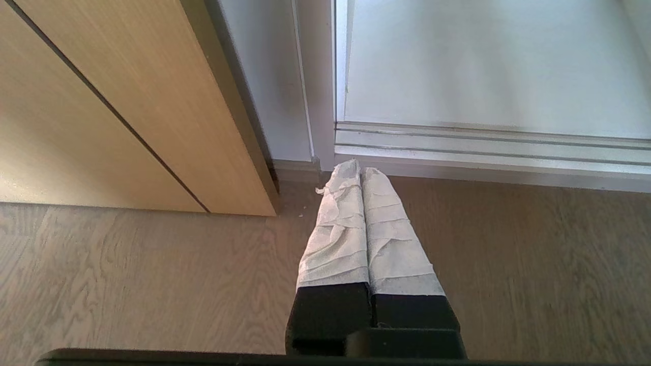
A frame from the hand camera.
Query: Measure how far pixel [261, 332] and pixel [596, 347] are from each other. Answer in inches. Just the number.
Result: 25.4
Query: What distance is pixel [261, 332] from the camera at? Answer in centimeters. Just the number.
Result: 64.0
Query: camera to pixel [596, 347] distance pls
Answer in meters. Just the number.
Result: 0.635
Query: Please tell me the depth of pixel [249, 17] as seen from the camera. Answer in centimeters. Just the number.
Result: 41.1
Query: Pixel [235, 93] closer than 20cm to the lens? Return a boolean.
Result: False
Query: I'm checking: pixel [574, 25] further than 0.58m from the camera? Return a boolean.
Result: True
